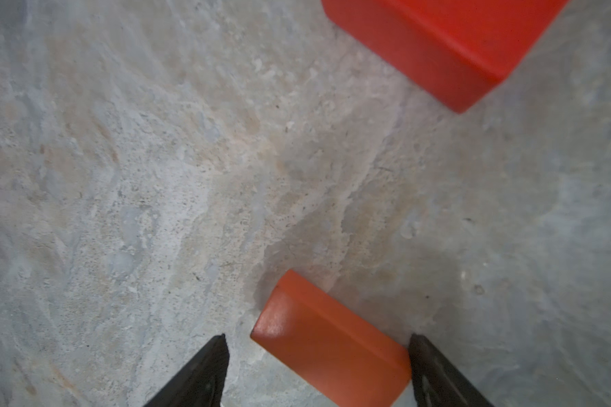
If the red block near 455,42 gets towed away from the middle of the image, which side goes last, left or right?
Left
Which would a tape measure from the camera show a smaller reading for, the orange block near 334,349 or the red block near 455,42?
The red block
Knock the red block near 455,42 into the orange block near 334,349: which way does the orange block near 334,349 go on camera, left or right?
Left
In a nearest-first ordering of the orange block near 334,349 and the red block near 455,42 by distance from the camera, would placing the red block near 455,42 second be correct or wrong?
Wrong
